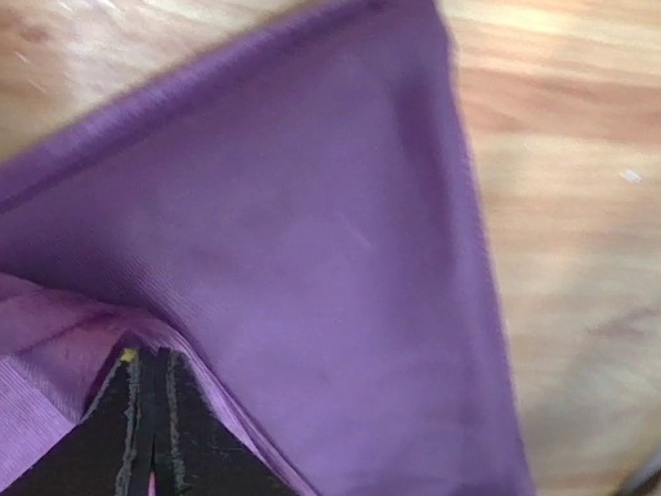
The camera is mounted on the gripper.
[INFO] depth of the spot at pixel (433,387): 9.2 inches.
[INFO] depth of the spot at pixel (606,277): 9.3 inches.
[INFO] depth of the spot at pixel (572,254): 8.8 inches.
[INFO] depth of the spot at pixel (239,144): 6.1 inches.
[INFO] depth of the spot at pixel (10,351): 5.5 inches.
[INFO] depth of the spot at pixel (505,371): 9.5 inches.
